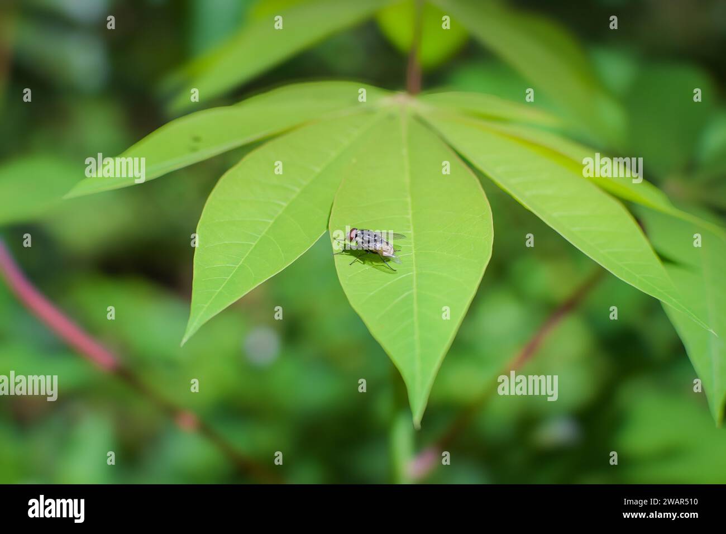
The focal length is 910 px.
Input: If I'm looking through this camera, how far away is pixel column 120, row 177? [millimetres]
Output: 137 millimetres
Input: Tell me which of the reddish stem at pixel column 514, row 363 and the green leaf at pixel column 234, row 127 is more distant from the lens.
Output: the reddish stem
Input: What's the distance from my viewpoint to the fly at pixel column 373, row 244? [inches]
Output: 5.5 inches
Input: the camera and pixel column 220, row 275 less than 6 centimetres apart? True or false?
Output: false
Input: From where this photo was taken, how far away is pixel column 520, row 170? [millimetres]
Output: 148 millimetres
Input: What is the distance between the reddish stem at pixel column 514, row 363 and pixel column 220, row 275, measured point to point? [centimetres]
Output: 7.8 centimetres
